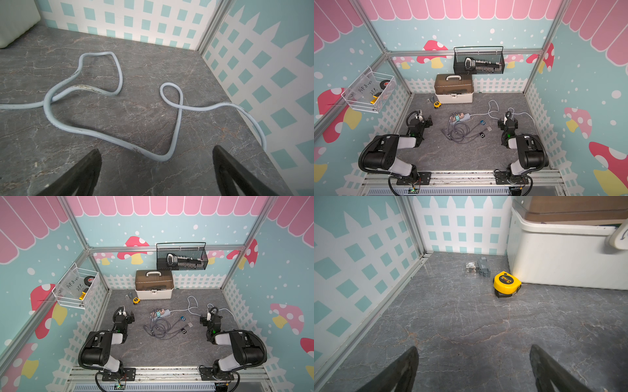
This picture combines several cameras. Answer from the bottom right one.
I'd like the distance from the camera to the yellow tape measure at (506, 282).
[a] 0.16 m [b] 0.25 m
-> b
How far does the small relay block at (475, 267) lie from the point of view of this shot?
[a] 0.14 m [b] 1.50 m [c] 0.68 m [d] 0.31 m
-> d
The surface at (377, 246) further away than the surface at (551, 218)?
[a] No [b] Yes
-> b
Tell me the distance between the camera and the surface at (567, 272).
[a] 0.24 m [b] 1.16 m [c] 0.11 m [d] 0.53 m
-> a
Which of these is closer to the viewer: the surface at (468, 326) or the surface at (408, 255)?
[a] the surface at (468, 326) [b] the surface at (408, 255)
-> a
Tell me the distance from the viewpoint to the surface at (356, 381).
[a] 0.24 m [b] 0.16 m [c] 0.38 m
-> b
